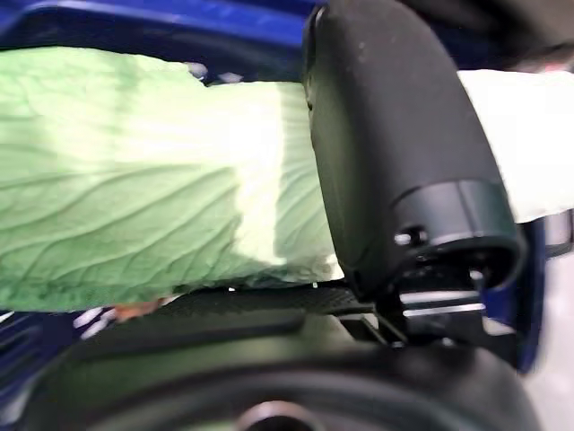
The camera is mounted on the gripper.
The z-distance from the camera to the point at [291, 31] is 192 millimetres.
